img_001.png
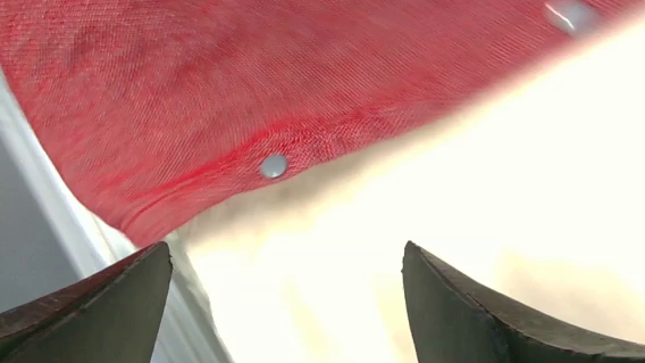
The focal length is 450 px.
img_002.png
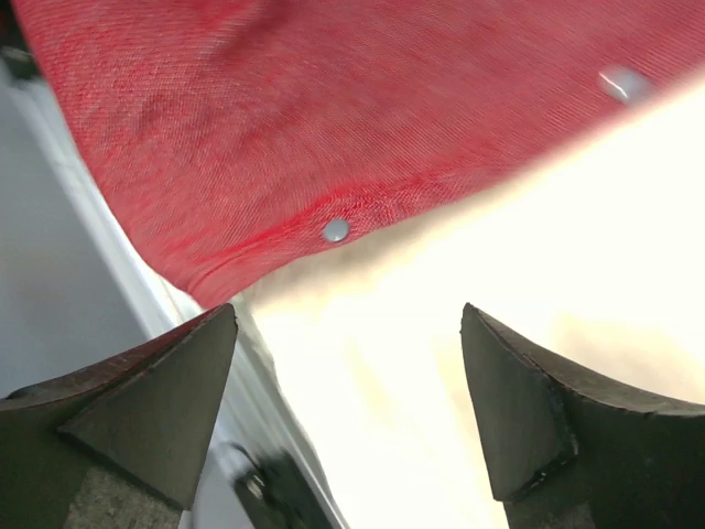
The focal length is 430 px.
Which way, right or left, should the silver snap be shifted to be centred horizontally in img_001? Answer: Left
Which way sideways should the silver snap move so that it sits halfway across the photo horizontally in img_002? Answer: Left
